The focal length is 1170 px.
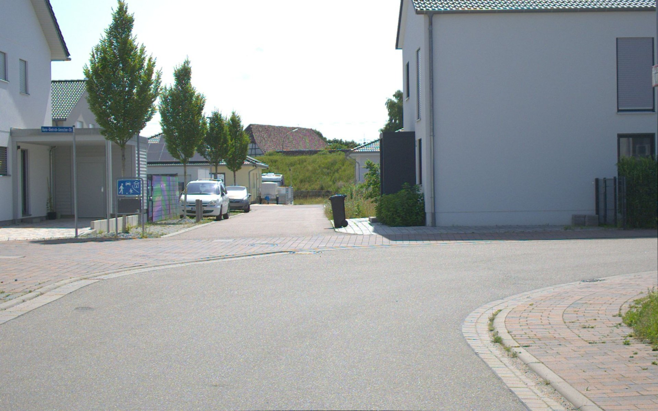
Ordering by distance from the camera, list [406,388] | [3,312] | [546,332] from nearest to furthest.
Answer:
[406,388] → [546,332] → [3,312]

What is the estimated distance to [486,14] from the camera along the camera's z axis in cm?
3276

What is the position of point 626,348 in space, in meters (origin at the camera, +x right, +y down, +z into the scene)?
(2.77, 1.35, 10.83)

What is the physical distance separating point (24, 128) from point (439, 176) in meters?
13.4

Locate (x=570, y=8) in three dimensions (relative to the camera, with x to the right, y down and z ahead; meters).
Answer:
(6.75, -5.31, 32.52)

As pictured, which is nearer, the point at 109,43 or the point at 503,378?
the point at 503,378

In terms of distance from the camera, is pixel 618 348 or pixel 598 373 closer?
pixel 598 373

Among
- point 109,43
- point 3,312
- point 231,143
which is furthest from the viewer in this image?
point 231,143

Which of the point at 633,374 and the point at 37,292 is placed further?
the point at 37,292

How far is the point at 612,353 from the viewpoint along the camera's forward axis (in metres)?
10.5

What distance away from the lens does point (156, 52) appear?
32838mm

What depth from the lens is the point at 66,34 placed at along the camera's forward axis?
41332mm

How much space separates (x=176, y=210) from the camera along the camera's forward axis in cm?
4969

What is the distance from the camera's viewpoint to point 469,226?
1292 inches

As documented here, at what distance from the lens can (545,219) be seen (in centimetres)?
3292

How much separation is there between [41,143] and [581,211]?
59.1ft

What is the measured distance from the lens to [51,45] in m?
40.8

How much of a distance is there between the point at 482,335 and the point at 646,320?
1.68m

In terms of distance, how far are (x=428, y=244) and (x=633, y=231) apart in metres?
5.84

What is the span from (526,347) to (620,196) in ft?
74.5

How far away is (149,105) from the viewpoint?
1271 inches

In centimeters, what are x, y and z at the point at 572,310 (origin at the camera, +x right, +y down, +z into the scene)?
(300, 132, 1431)

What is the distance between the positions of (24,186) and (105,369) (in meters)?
28.6
